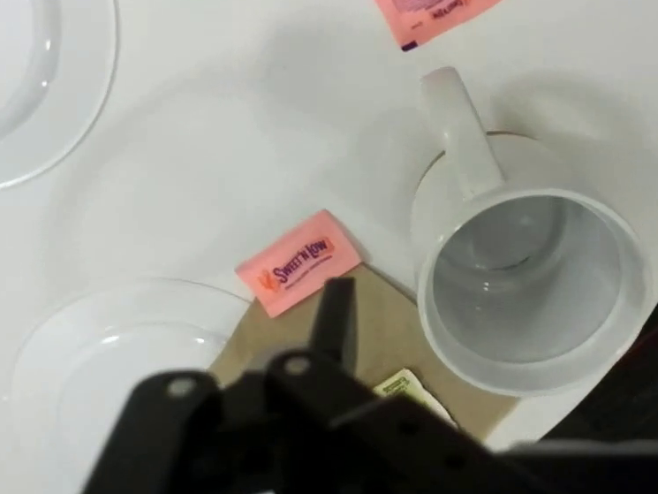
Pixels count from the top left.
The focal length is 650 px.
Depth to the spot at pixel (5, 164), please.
It's 347 mm away.
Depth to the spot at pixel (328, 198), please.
It's 346 mm away.
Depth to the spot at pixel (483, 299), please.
It's 322 mm away.
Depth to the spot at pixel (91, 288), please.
It's 375 mm away.
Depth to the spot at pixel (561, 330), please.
It's 278 mm away.
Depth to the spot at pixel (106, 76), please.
It's 326 mm away.
